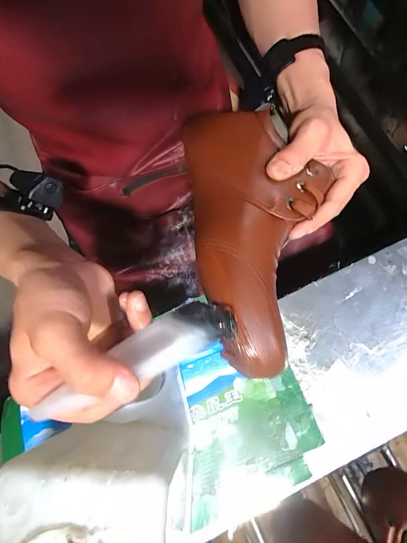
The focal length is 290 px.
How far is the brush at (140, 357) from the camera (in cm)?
19.5
